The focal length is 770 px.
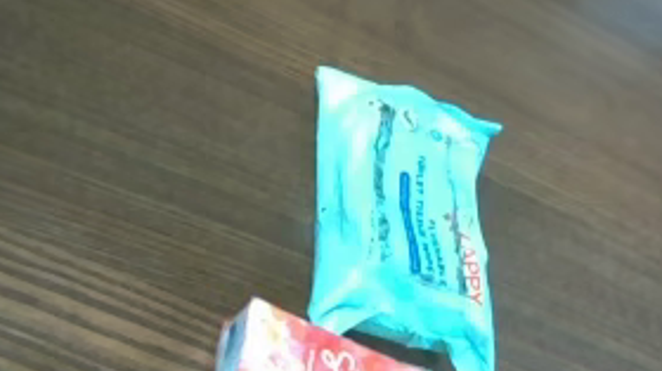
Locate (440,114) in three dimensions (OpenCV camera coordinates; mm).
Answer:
(44, -29, 336)

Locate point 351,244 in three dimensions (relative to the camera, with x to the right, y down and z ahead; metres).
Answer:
(0.006, 0.022, 0.286)

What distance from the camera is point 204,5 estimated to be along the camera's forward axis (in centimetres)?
34.0

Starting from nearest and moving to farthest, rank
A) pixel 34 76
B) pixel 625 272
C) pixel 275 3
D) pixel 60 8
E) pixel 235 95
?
1. pixel 34 76
2. pixel 60 8
3. pixel 235 95
4. pixel 275 3
5. pixel 625 272

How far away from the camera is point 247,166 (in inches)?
12.14

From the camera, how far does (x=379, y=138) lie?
317mm

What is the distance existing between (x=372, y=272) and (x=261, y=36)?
0.129 m

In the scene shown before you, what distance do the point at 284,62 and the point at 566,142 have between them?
164 millimetres

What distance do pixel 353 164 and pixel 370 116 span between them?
0.025 metres

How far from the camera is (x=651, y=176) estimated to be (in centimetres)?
44.9

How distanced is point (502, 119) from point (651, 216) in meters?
0.098

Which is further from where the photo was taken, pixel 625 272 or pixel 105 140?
pixel 625 272

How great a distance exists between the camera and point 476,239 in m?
0.310

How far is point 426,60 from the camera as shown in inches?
15.76

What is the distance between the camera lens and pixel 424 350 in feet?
1.015

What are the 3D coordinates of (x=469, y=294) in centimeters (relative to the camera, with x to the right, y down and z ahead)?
(5.0, 4.1, 29.4)

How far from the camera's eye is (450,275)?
29.3 cm

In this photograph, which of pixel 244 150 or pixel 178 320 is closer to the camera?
pixel 178 320

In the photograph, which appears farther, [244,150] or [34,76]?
[244,150]

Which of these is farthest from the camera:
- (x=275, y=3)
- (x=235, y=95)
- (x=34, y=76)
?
(x=275, y=3)

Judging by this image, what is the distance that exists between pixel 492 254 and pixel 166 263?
15.6 centimetres

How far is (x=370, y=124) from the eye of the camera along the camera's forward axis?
12.67 inches
